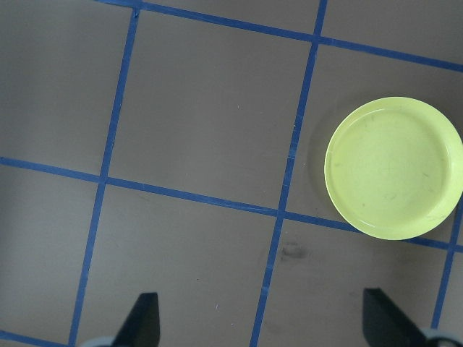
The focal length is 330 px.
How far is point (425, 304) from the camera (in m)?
0.46
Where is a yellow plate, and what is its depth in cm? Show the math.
Position in the image: (394, 158)
Opposite edges: (393, 97), (393, 238)
Size in the image = 238 − 97 = 141 px
Real size ≈ 18.5 cm
Distance from the camera = focal length × real size ÷ size in the image = 330 × 18.5 ÷ 141 = 43.3 cm
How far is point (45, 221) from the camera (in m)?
0.45
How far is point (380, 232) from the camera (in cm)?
44.2
